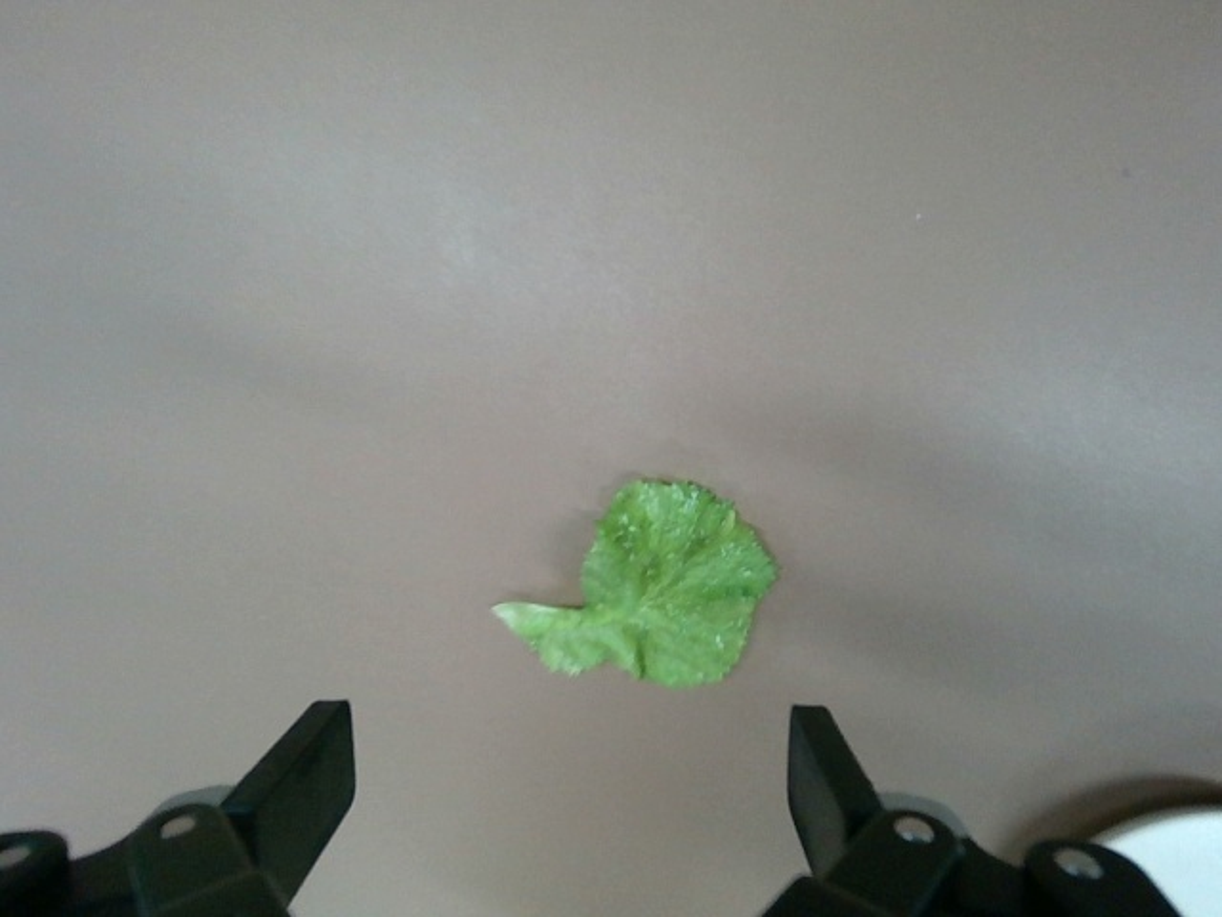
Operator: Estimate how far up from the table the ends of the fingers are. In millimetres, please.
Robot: 287 mm
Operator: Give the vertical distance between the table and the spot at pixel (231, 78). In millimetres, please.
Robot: 0 mm
